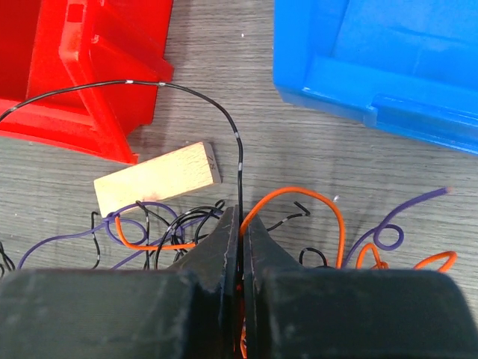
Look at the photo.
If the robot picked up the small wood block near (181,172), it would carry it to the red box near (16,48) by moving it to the left in the frame.
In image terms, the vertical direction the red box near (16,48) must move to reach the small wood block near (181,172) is down.
